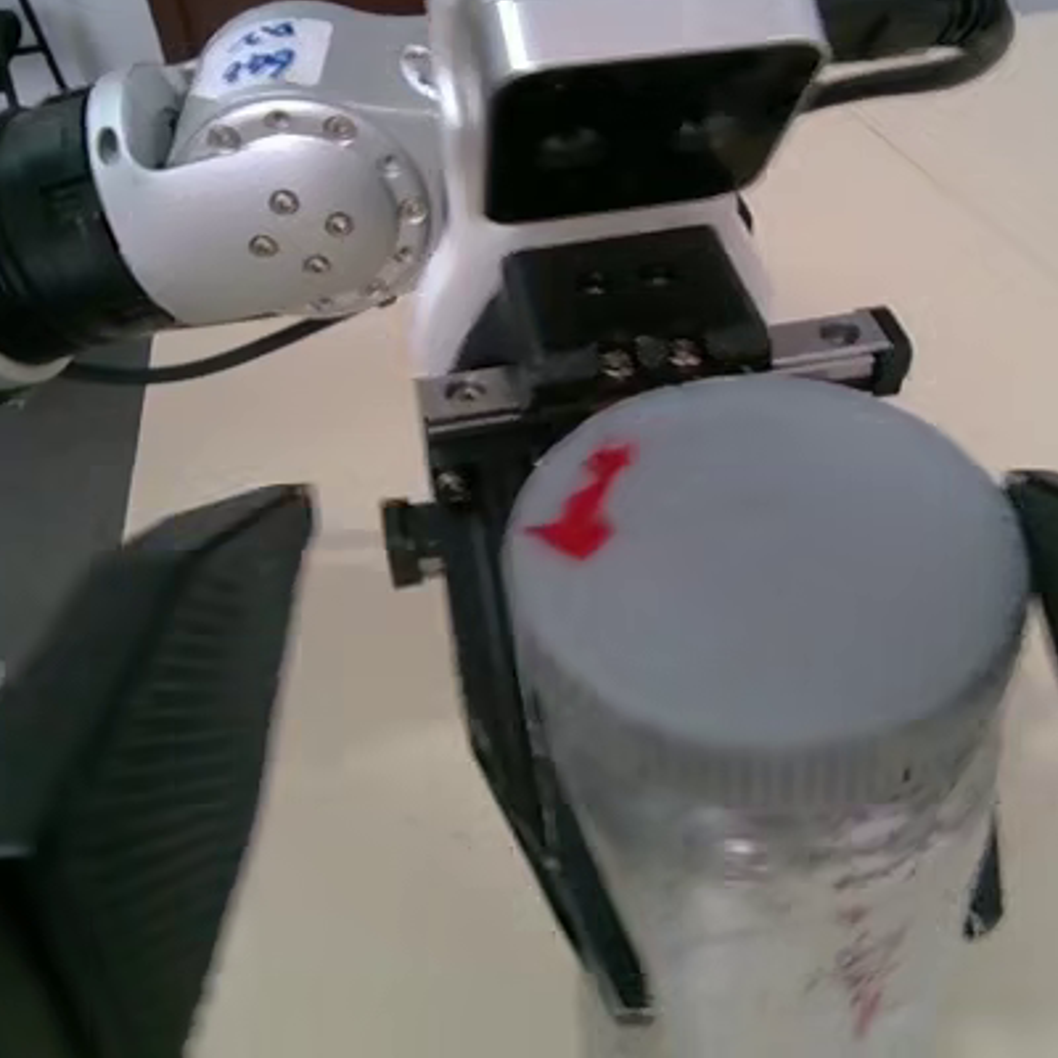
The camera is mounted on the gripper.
What's the grasp width for the grey lid? I need it in m. Return JSON.
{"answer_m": 0.046}

How far off is the grey lid from whoever took this picture? I need it in m. Return JSON.
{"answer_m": 0.089}

